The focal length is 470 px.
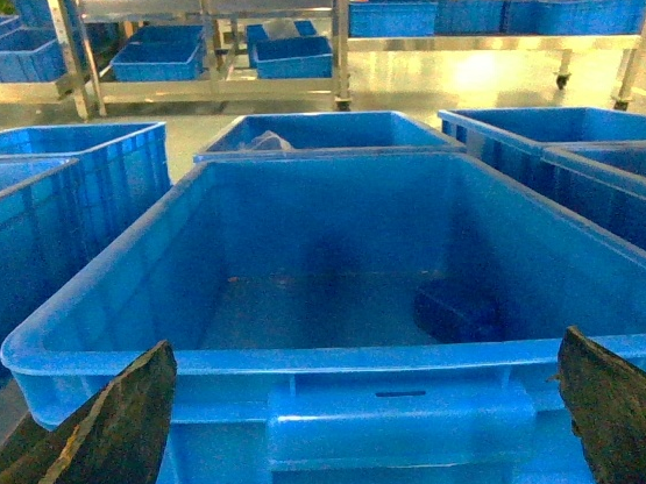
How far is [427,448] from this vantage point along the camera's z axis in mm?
174

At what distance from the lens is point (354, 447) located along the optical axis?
0.571ft

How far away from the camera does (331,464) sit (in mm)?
175

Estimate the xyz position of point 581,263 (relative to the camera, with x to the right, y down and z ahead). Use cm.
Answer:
(16.9, 1.4, 30.7)

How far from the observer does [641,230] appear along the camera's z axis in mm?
409

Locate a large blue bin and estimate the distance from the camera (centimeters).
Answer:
[291, 362], 17.1 centimeters

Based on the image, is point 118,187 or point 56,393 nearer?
point 56,393

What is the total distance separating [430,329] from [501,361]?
305 millimetres

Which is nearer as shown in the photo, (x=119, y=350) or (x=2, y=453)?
(x=119, y=350)

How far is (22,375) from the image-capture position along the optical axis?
178mm

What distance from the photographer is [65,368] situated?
17.3cm

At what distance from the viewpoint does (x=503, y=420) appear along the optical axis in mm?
170

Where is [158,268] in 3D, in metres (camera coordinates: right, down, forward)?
(-0.121, 0.019, 0.346)

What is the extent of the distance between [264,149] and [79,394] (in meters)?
0.658

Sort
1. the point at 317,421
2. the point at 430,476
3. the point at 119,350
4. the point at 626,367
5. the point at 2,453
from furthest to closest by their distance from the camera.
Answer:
1. the point at 2,453
2. the point at 119,350
3. the point at 430,476
4. the point at 317,421
5. the point at 626,367

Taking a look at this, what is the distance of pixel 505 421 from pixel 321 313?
0.366 meters

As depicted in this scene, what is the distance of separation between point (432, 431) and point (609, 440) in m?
0.093

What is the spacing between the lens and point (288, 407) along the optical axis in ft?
0.557
